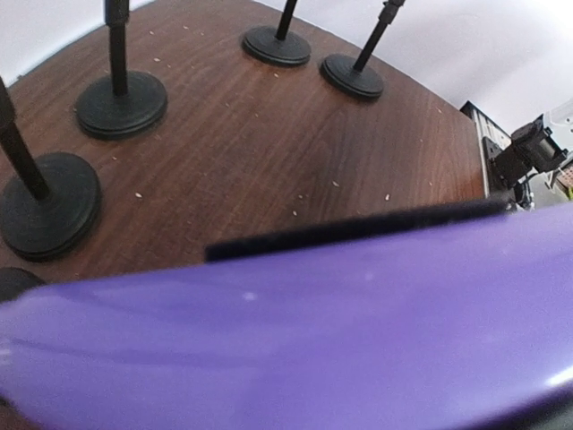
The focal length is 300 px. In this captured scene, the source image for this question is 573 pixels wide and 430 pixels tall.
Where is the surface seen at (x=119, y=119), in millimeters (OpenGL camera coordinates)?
(-182, 109, -265)

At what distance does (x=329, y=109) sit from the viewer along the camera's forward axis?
1.304ft

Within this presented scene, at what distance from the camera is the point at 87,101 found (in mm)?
263

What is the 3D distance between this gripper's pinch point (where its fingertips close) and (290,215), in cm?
21.0

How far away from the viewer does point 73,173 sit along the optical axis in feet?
0.728

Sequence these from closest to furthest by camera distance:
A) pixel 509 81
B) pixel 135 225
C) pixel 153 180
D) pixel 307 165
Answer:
pixel 135 225 < pixel 153 180 < pixel 307 165 < pixel 509 81

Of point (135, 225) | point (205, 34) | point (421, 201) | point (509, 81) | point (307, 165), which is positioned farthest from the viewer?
point (509, 81)

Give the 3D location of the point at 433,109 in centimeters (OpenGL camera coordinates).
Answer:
(26.9, 22.2, -51.3)

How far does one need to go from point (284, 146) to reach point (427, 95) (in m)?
0.389

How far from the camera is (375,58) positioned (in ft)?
1.773

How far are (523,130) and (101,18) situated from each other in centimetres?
76.2

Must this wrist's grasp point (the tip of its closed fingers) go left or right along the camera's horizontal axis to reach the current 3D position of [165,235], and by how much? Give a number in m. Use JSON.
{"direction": "left", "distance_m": 0.113}

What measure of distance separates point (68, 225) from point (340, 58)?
1.509 ft

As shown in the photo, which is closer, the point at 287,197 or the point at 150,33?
the point at 287,197

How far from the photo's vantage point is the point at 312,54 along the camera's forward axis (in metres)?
0.464

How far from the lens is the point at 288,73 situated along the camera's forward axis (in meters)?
0.412

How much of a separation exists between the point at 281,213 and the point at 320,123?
15.4 cm

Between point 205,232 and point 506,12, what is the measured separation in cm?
68.2

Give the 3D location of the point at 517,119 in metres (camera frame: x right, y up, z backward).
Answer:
(0.542, 0.255, -0.567)

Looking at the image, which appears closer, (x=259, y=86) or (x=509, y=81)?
(x=259, y=86)

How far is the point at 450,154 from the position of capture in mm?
453

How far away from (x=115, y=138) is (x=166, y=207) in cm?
10.3

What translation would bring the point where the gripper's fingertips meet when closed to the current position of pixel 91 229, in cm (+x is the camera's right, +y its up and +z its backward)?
(-17.8, 4.8, -13.0)

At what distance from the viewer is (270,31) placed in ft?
1.417

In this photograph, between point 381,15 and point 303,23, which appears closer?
point 381,15

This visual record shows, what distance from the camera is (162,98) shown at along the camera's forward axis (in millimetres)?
297
